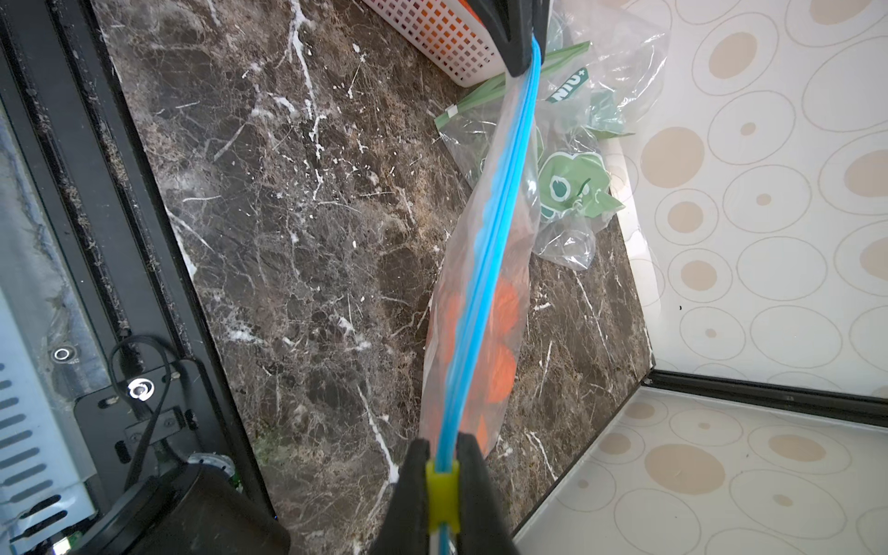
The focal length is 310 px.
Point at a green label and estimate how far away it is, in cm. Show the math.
Position in the image: (567, 89)
Edge pixels: (553, 102), (587, 70)
Apparent span = sqrt((587 - 553)**2 + (102 - 70)**2) = 47 px
True span ~ 6.3 cm
Depth = focal length * true span / apparent span = 310 * 6.3 / 47 = 41.6 cm
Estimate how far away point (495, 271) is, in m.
0.10
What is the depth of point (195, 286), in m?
0.26
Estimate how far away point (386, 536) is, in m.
0.06
